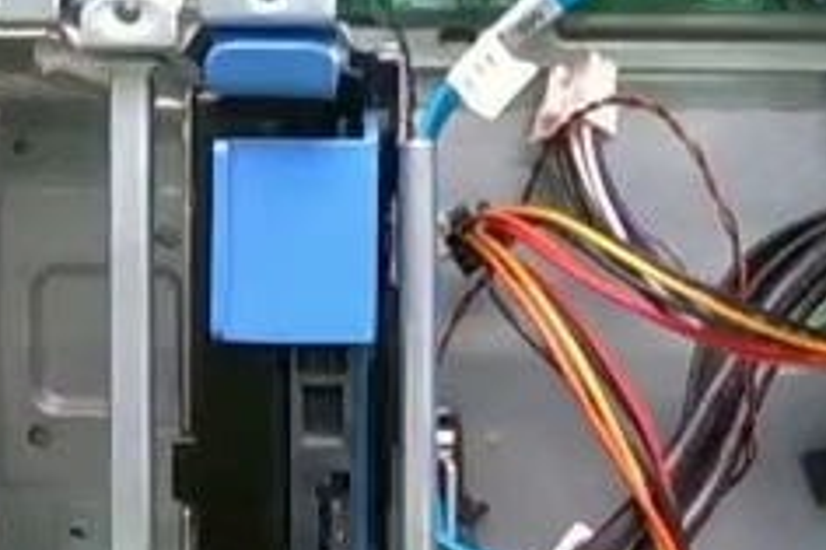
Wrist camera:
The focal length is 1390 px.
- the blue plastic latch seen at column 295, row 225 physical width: 0.022 metres
